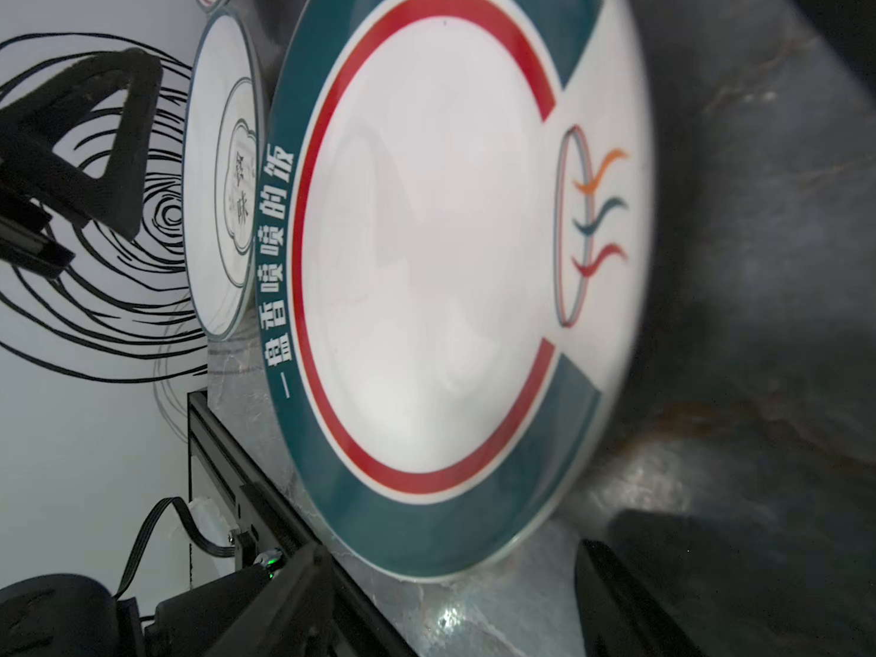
Input: how much further forward from the gripper tips to the teal-and-red-rimmed plate located at (454, 219)
Use millimetres.
Output: 65 millimetres more.
Input: How far must the end effector travel sideways and vertically to aim directly at the teal-and-red-rimmed plate located at (454, 219) in millimetres?
Output: Jog 1 millimetre left and 63 millimetres up.
